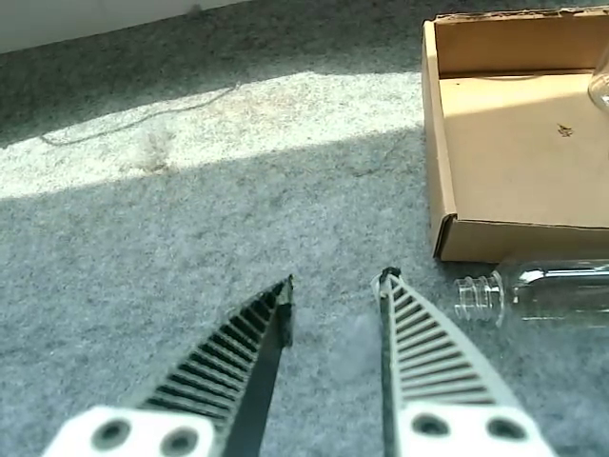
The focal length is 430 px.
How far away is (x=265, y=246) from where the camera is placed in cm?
24.4

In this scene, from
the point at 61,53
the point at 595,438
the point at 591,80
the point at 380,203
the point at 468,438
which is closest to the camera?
the point at 468,438

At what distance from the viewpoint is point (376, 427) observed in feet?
0.61

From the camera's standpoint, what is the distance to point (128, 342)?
0.22m

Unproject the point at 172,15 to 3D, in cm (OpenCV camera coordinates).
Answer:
(-11.7, -18.9, 38.4)

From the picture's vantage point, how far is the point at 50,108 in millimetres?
337

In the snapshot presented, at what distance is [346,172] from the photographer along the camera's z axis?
26.5 centimetres

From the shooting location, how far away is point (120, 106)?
1.075 feet

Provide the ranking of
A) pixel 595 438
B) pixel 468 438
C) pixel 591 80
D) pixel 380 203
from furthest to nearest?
1. pixel 591 80
2. pixel 380 203
3. pixel 595 438
4. pixel 468 438

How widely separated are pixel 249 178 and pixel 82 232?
0.356ft

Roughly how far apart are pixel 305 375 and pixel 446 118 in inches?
7.12

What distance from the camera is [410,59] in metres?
0.31

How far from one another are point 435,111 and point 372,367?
0.13 metres

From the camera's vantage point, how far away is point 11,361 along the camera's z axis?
227 mm

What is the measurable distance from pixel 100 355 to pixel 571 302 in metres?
0.23

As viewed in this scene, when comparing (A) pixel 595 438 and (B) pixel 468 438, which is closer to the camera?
(B) pixel 468 438

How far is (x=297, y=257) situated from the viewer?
0.780 ft

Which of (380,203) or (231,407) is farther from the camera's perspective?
(380,203)

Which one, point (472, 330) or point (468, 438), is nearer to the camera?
point (468, 438)

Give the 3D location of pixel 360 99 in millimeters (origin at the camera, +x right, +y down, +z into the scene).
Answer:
(39, -89, 298)

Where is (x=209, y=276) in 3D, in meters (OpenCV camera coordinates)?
(-0.052, 0.027, 0.238)

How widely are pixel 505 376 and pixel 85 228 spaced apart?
248 millimetres

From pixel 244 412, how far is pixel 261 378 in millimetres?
16
